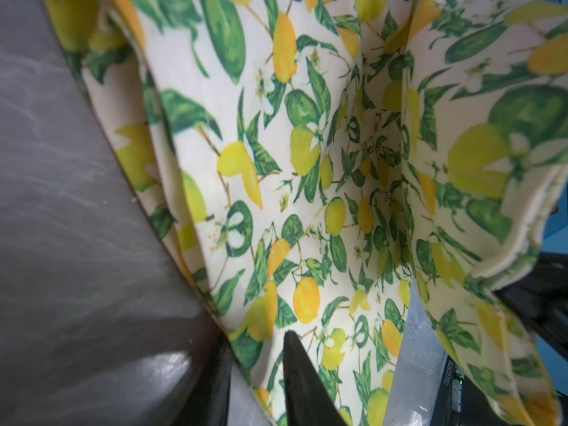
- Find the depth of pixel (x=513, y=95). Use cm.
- around 8.4 cm
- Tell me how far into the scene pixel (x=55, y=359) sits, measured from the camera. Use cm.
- around 5.4 cm
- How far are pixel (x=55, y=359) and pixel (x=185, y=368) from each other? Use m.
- around 0.037 m
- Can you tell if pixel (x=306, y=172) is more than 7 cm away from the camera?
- yes
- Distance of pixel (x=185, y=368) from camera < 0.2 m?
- yes
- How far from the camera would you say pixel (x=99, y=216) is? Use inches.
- around 2.4 in
